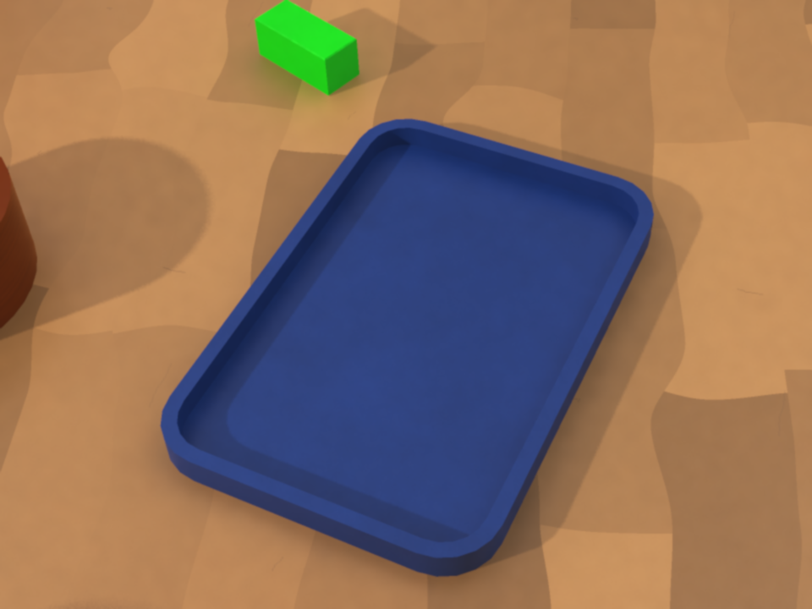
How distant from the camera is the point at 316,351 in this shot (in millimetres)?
579

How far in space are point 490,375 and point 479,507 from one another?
0.220 feet

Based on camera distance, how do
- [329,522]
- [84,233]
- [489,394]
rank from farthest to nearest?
[84,233] → [489,394] → [329,522]

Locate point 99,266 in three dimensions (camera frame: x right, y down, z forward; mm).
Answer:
(-144, -18, 622)

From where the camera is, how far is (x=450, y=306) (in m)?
0.59

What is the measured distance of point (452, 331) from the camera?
584mm

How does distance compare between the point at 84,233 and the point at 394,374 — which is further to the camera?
the point at 84,233

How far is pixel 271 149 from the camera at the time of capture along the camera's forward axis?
0.67 meters

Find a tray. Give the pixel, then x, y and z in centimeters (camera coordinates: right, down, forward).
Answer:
(413, 344), at (0.3, 1.8, 58.0)

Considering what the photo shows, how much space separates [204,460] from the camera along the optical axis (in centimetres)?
52.9

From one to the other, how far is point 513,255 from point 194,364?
0.515ft

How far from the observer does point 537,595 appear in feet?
1.64

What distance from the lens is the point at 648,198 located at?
61.9cm

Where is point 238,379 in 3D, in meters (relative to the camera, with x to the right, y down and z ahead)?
(-0.072, 0.032, 0.570)

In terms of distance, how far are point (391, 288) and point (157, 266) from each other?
11.2 centimetres

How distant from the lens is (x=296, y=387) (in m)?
0.57

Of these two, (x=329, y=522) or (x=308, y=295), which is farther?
(x=308, y=295)

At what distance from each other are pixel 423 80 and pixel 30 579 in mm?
334
